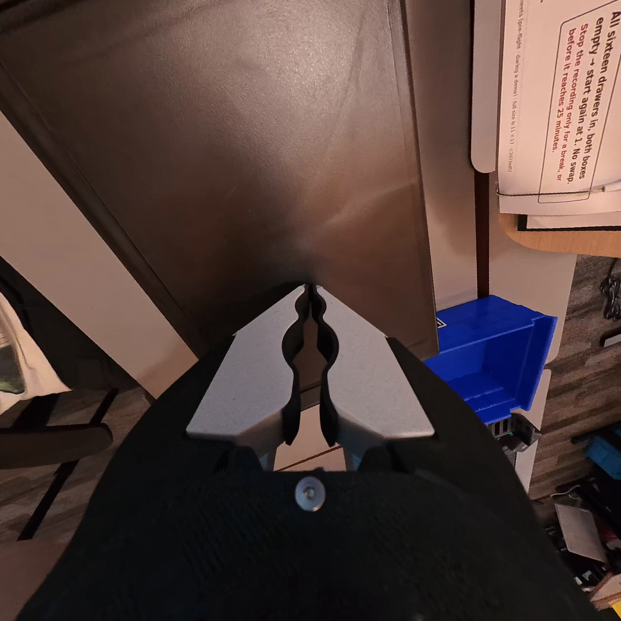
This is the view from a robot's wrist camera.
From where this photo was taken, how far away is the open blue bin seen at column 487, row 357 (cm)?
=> 52.5 cm
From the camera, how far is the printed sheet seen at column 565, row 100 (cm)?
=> 20.3 cm
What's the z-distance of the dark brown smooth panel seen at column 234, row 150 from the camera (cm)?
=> 11.6 cm
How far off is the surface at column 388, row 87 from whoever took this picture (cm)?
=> 11.6 cm
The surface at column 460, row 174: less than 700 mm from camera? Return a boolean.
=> True
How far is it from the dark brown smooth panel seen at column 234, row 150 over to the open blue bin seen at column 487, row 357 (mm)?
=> 588 mm
